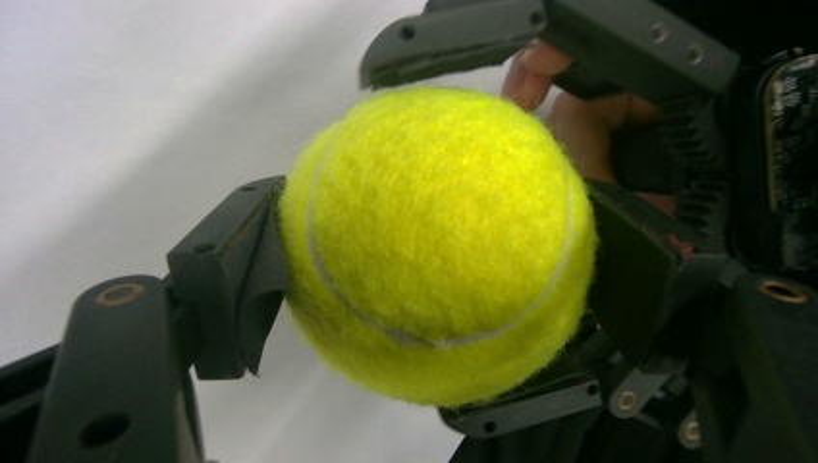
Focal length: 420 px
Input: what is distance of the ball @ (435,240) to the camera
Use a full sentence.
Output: The ball @ (435,240) has a depth from the camera of 71 mm.
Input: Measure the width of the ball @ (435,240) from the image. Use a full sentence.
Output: The real width of the ball @ (435,240) is roughly 61 mm.
